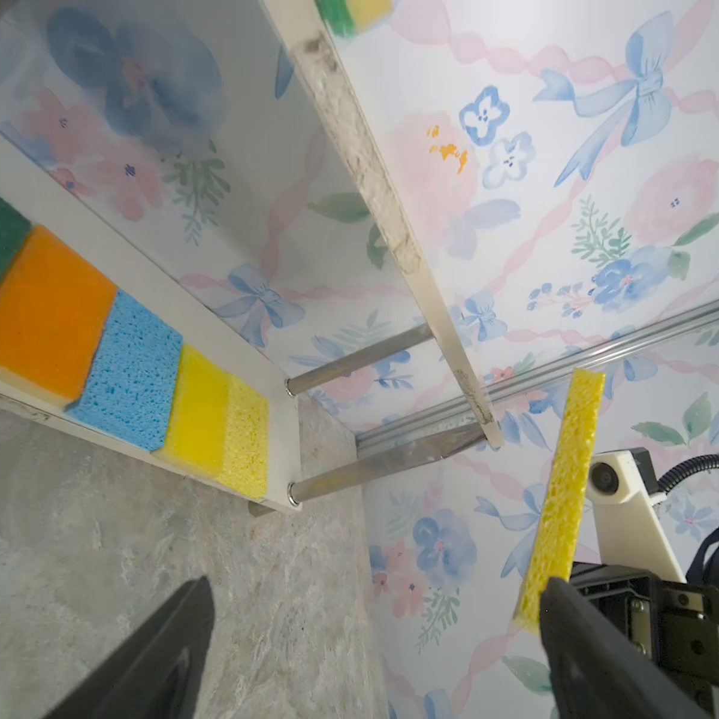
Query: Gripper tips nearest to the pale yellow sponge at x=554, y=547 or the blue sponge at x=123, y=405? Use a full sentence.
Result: Between the pale yellow sponge at x=554, y=547 and the blue sponge at x=123, y=405, the closer to the fingers is the pale yellow sponge.
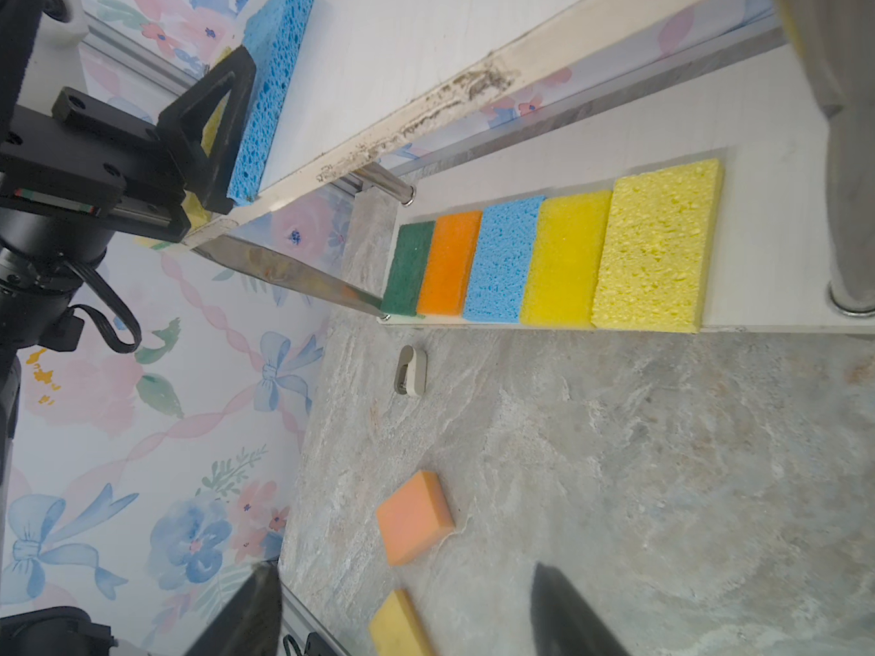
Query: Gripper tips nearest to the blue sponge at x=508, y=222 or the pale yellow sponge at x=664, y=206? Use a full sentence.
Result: Between the blue sponge at x=508, y=222 and the pale yellow sponge at x=664, y=206, the closer to the fingers is the pale yellow sponge.
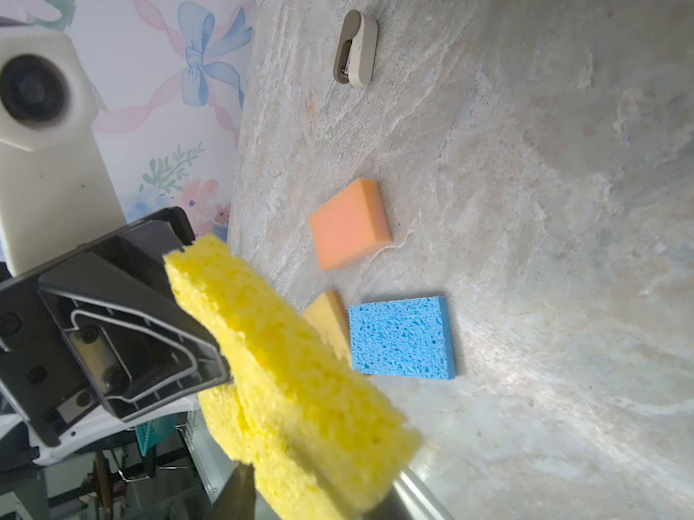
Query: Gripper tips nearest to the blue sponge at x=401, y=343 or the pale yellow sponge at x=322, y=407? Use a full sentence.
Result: Between the blue sponge at x=401, y=343 and the pale yellow sponge at x=322, y=407, the closer to the fingers is the pale yellow sponge.
